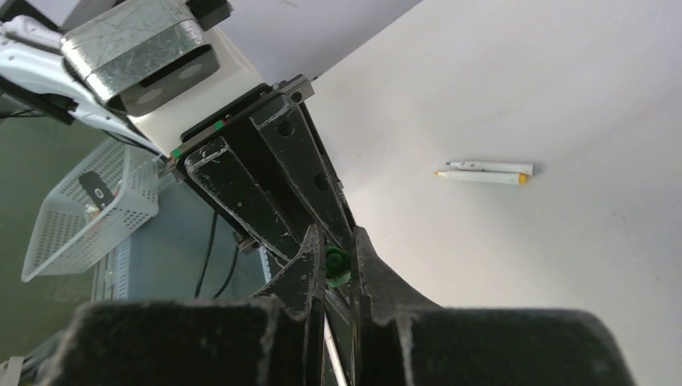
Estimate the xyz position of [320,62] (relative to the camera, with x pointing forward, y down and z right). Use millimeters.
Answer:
(736, -278, -50)

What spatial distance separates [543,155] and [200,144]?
1.300 ft

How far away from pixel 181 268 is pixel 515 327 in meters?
0.71

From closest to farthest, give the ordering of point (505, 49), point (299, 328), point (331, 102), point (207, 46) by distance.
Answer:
point (299, 328)
point (207, 46)
point (505, 49)
point (331, 102)

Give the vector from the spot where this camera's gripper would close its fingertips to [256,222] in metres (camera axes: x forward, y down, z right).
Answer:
(0.018, -0.003, -0.040)

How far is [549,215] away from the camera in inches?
15.02

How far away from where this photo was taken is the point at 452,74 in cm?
52.8

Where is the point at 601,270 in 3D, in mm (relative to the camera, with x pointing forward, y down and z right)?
(337, 76, 254)

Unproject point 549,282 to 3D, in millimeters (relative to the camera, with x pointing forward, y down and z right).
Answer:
(355, 92, 213)

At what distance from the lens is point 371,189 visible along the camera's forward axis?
0.52 meters

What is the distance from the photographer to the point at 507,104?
0.46 m

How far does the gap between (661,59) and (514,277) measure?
300mm

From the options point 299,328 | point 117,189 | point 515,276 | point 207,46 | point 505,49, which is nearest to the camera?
point 299,328

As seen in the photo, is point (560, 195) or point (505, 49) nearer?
point (560, 195)

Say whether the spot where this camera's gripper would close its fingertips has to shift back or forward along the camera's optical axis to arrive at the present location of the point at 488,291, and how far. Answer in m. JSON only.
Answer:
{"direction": "forward", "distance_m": 0.231}

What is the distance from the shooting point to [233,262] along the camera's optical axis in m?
0.59

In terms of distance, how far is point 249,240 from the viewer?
0.22 metres

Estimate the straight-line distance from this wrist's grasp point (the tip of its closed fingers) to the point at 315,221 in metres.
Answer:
0.03

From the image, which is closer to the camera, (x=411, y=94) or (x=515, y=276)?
(x=515, y=276)

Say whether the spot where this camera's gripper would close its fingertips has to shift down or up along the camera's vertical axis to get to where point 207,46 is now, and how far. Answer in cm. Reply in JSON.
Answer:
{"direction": "up", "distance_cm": 6.9}

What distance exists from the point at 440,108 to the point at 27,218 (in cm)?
111.7

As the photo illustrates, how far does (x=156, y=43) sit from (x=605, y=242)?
41.2 centimetres

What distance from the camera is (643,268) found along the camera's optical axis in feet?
1.06

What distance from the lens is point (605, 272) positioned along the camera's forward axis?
1.101 ft

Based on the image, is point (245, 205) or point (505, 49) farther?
point (505, 49)

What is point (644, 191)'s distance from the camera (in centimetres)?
34.7

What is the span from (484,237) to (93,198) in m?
0.75
